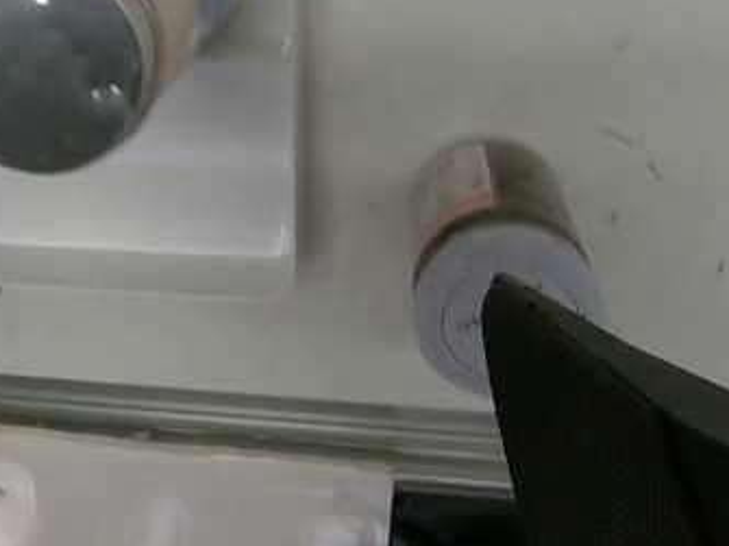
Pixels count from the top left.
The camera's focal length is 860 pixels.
- Report the depth value at the point at (244,368). Measure in mm. Return JSON.
- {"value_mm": 422}
- Find the distance between the point at (229,440) and the camera. Measure in mm. Return JSON.
- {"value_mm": 449}
- So how far away from us is the point at (344,516) in this picture? Measure in mm. Return JSON.
- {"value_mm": 459}
